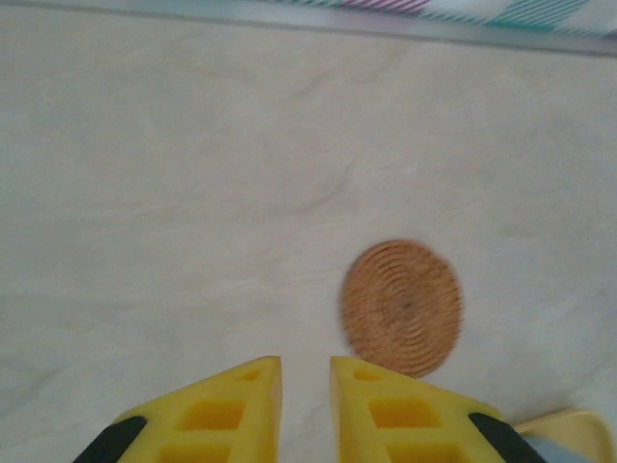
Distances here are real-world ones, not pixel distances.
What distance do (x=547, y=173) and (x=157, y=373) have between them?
0.384 meters

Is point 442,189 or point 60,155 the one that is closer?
point 60,155

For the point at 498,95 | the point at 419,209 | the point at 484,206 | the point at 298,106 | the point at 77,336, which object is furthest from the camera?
the point at 498,95

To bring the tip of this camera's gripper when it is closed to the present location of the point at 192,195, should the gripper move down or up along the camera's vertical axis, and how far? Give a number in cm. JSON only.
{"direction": "up", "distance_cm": 6.1}

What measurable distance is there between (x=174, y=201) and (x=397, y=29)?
0.832ft

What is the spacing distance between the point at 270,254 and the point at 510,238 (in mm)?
222

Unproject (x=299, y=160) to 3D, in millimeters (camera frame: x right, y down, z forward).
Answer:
(-3, -55, 290)

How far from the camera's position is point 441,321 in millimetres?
304

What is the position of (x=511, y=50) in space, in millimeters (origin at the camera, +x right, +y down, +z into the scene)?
(209, -182, 375)

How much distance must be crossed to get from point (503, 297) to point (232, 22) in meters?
0.321

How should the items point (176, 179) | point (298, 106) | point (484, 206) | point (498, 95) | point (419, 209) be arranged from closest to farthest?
1. point (176, 179)
2. point (298, 106)
3. point (419, 209)
4. point (484, 206)
5. point (498, 95)

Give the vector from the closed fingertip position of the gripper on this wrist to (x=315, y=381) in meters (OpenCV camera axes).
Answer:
(0.008, 0.071, 0.178)

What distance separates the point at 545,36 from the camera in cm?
40.6

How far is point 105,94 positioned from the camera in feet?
0.836

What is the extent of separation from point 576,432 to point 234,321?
12.40 inches

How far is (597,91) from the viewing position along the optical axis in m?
0.405

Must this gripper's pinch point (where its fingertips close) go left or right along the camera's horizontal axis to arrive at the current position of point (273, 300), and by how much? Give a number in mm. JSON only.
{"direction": "left", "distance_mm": 22}

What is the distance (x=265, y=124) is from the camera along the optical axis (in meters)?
0.286

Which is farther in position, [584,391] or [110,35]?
[584,391]

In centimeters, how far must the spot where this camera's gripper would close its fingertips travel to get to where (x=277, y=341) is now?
18.0

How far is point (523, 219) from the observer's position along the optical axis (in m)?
0.349

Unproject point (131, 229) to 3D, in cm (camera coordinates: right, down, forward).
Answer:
(-11.3, -0.2, 24.8)

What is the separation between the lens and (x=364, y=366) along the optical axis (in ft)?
0.271

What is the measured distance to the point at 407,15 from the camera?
14.06 inches

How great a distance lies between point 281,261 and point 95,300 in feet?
0.402

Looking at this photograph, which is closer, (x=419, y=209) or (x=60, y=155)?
(x=60, y=155)

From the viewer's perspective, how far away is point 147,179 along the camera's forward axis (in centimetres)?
25.5
